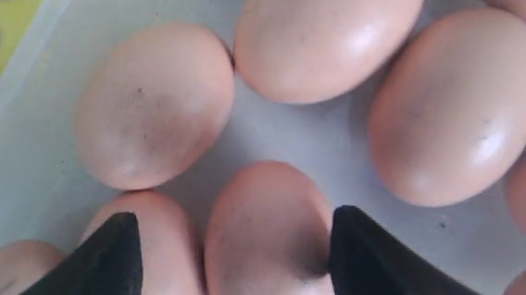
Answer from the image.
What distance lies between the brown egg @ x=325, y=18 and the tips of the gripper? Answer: 6.3 centimeters.
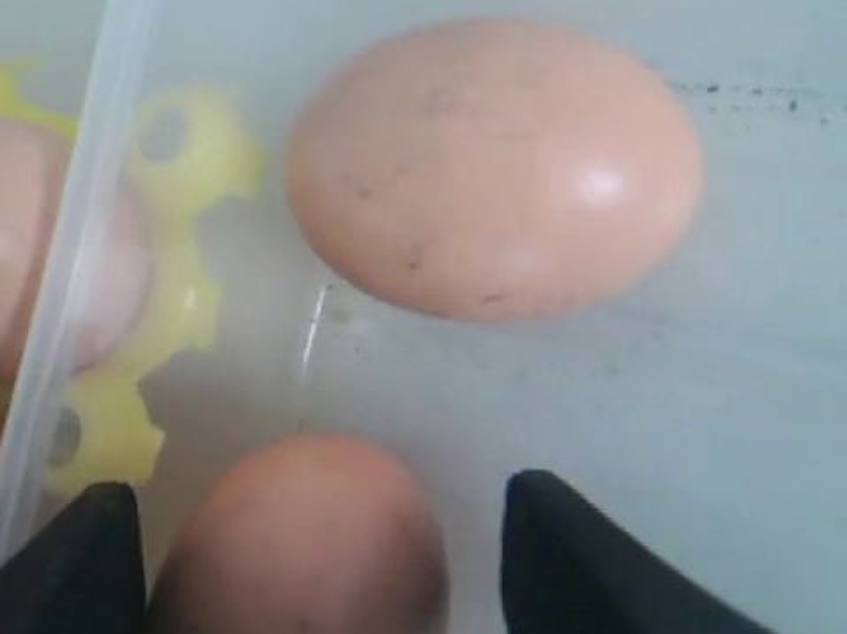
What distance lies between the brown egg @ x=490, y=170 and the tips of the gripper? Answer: 5.5 centimeters.
